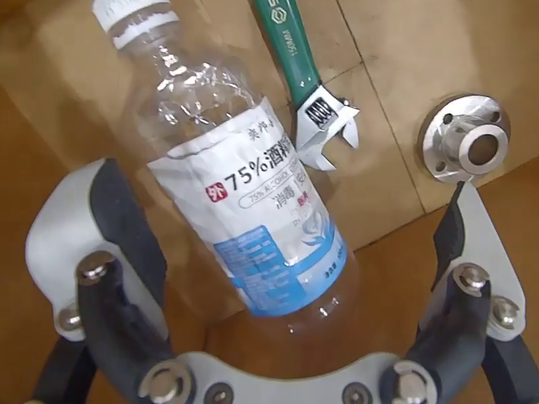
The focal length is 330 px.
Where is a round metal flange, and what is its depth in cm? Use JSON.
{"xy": [465, 134], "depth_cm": 17.7}
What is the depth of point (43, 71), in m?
0.166
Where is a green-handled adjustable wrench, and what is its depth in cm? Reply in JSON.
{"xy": [323, 116], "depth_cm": 18.1}
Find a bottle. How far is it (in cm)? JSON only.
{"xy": [208, 136], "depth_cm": 12.2}
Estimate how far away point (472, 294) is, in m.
0.072
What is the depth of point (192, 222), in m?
0.139
